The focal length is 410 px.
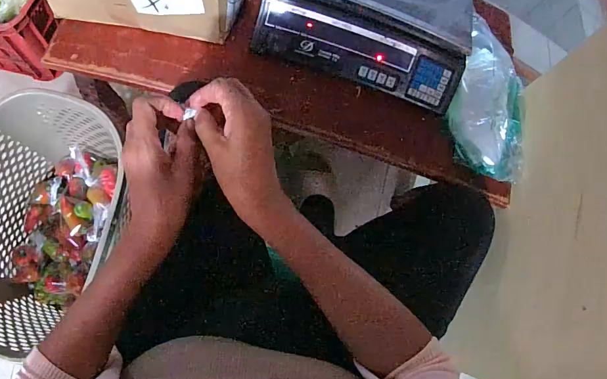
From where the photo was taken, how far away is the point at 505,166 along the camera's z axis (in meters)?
0.69

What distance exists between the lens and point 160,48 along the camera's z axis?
599 mm

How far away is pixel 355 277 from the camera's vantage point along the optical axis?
369 mm

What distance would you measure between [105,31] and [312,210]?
634 millimetres

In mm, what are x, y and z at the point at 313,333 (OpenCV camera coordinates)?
(13, 137, 374)

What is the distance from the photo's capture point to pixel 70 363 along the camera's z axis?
1.017 ft

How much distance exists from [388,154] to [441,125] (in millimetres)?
113

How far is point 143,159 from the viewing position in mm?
327

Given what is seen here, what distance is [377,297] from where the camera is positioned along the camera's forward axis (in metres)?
0.37

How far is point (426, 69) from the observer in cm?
61.7

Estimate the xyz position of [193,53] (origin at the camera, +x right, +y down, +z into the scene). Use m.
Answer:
(-0.168, -0.219, 0.604)

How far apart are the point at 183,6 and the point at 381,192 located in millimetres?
732

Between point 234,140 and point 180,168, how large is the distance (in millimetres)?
59

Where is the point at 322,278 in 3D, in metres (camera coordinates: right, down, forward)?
(0.019, 0.081, 0.367)

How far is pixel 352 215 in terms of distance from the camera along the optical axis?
3.330 ft

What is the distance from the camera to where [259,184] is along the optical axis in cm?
35.0
